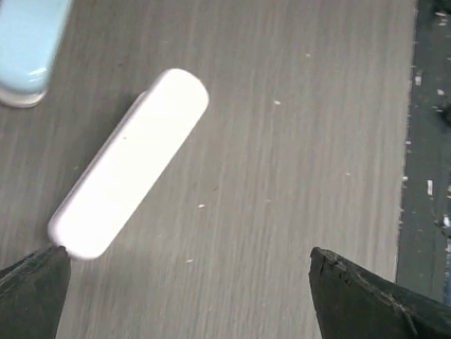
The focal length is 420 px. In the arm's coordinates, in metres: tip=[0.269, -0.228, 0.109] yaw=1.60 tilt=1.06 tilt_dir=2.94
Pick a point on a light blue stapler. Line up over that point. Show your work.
Light blue stapler: at (33, 23)
Spot straight below the gripper: (127, 258)
Error right in the image ≈ -0.056 m
Error up in the image ≈ 0.106 m
Image right, in the arm's axes = (cos(yaw), sin(yaw)) = (cos(1.60), sin(1.60)) = (-0.029, 1.000)
Image up, in the arm's axes = (-sin(yaw), cos(yaw)) = (-1.000, -0.029)
Move = error right · image right + error up · image up = -0.056 · (-0.029, 1.000) + 0.106 · (-1.000, -0.029) = (-0.104, -0.059) m
Target = tip + move = (0.269, -0.228) + (-0.104, -0.059) = (0.165, -0.287) m
Distance to move = √((-0.104)² + (-0.059)²) = 0.120 m
Lined up before the move (within 0.02 m)? 0.120 ≥ 0.02, so no
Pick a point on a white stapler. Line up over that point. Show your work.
White stapler: at (128, 166)
Spot straight below the gripper: (127, 258)
Error right in the image ≈ -0.011 m
Error up in the image ≈ 0.042 m
Image right, in the arm's axes = (cos(yaw), sin(yaw)) = (cos(1.60), sin(1.60)) = (-0.029, 1.000)
Image up, in the arm's axes = (-sin(yaw), cos(yaw)) = (-1.000, -0.029)
Move = error right · image right + error up · image up = -0.011 · (-0.029, 1.000) + 0.042 · (-1.000, -0.029) = (-0.042, -0.012) m
Target = tip + move = (0.269, -0.228) + (-0.042, -0.012) = (0.227, -0.240) m
Distance to move = √((-0.042)² + (-0.012)²) = 0.044 m
Lined up before the move (within 0.02 m)? 0.044 ≥ 0.02, so no
